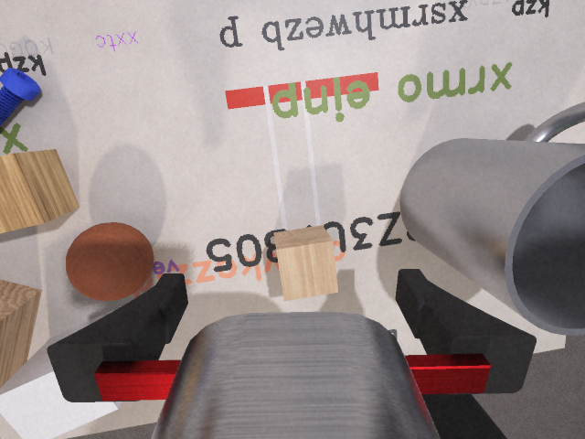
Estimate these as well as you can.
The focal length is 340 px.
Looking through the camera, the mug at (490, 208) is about 0.136 m away.
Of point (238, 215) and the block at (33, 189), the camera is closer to the block at (33, 189).
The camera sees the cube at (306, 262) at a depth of 0.188 m.
